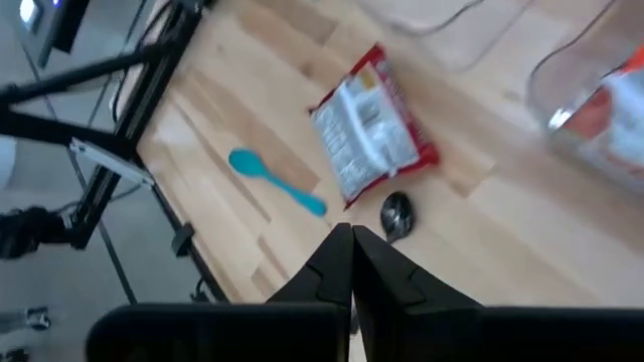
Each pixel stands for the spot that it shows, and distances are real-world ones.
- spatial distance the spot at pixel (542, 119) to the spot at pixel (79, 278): 3238 millimeters.
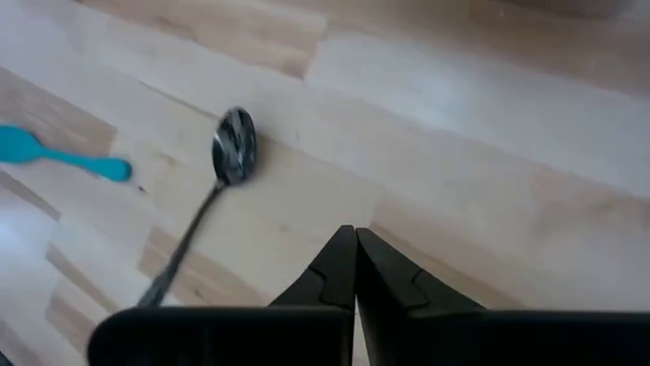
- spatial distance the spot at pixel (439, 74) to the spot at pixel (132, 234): 250 millimeters.
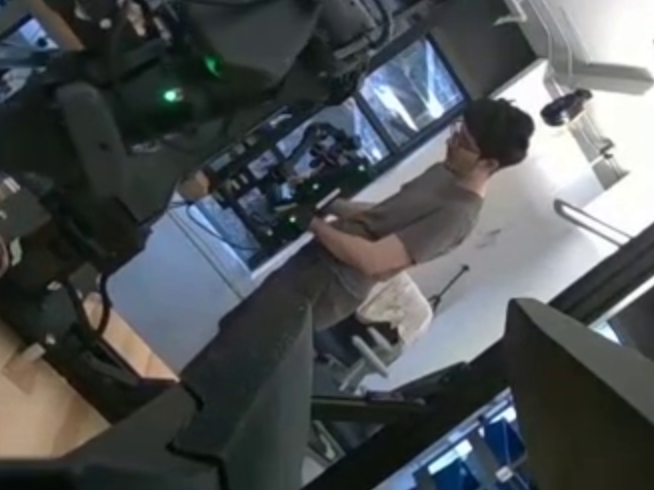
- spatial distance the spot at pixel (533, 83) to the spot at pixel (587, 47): 577 millimeters.
